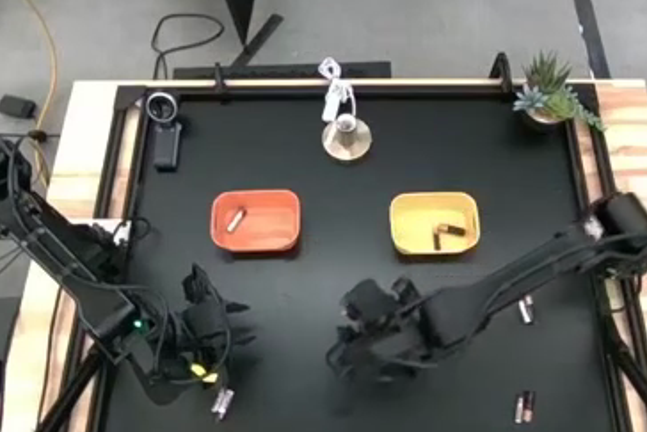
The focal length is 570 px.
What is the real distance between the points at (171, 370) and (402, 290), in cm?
34.8
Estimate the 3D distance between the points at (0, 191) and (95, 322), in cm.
20.7
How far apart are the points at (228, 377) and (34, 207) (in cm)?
36.1
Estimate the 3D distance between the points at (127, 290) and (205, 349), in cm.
16.3
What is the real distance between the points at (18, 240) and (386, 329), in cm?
46.4
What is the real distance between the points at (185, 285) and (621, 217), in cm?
63.8
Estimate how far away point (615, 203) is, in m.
0.68
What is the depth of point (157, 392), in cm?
73.2
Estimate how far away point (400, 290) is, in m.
0.87
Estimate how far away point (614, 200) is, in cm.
69.6
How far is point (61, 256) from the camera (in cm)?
70.4
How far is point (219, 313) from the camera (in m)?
0.81
